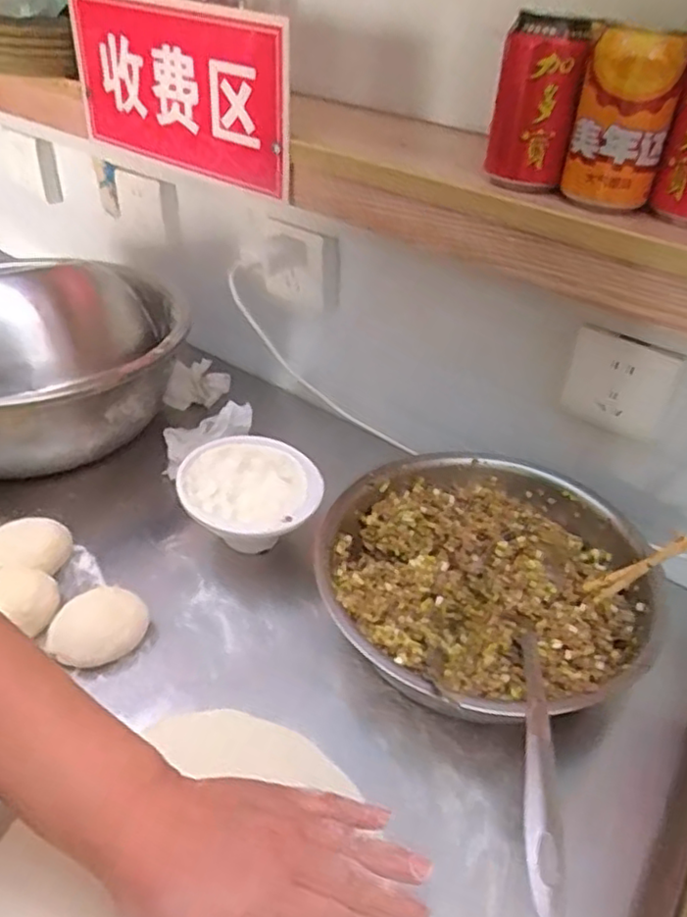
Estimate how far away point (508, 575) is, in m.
0.47
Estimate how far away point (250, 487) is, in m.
0.55
